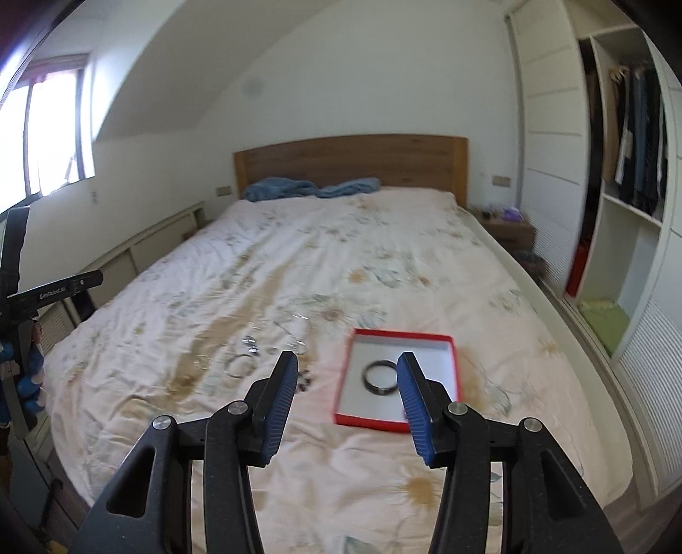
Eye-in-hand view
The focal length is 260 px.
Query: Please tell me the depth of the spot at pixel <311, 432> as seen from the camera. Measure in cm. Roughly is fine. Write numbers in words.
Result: Thirty-eight centimetres
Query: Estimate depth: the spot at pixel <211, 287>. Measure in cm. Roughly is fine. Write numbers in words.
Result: Eighty centimetres
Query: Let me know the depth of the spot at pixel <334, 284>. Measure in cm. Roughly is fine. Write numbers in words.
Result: Seventy-nine centimetres
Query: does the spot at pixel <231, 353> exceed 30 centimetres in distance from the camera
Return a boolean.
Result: True
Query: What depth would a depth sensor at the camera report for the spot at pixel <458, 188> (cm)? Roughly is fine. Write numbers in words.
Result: One hundred seventy-eight centimetres
